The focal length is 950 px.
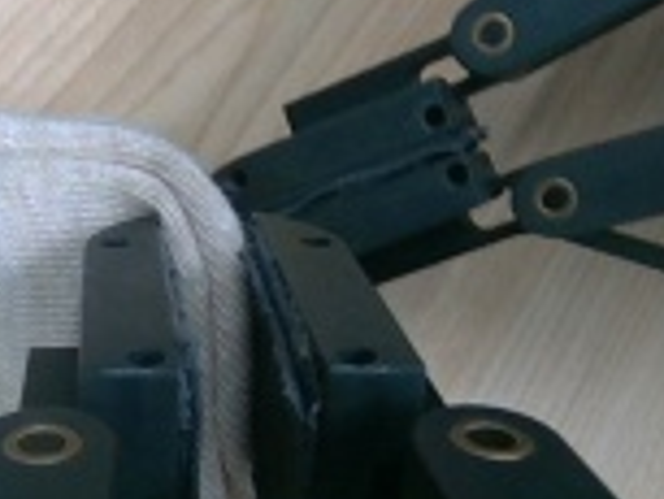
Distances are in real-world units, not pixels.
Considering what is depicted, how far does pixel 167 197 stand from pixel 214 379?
0.071 ft

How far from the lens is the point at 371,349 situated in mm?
82

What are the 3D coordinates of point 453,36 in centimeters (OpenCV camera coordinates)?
(1.4, -2.6, 12.2)

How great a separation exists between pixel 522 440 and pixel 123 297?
1.51 inches

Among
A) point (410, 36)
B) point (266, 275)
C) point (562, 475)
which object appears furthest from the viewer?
point (410, 36)

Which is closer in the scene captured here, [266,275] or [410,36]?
[266,275]

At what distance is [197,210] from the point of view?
106 mm

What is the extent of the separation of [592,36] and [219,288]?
5.4cm

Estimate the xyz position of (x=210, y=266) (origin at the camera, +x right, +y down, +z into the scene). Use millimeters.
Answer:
(-14, 2, 105)

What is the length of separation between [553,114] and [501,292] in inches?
1.40

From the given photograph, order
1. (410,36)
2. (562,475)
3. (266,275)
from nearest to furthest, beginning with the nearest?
(562,475)
(266,275)
(410,36)

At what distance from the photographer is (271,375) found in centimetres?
9.2

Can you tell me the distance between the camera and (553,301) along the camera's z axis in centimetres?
18.1

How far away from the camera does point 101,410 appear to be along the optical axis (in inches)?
3.02

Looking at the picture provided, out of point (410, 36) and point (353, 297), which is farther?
point (410, 36)

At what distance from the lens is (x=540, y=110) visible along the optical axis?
0.185 metres

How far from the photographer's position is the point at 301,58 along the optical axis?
164 millimetres

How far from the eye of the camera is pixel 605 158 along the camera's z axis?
0.119m

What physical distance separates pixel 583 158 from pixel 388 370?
0.171 ft

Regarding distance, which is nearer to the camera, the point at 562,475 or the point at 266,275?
the point at 562,475

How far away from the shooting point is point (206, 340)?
10.3cm

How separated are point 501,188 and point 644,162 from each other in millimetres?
16

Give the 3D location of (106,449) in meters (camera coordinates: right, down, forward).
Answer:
(-0.018, 0.016, 0.071)
